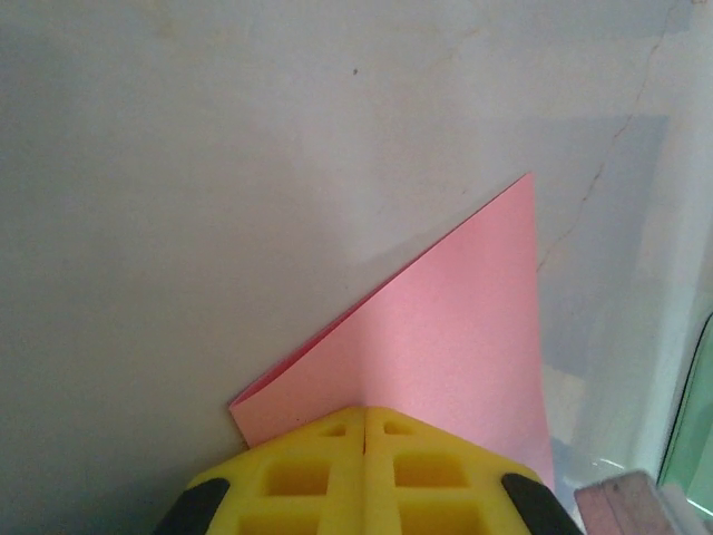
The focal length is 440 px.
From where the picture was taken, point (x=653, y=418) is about 0.35m away.
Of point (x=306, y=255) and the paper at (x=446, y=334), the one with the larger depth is the paper at (x=446, y=334).
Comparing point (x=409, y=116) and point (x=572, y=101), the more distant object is point (x=572, y=101).
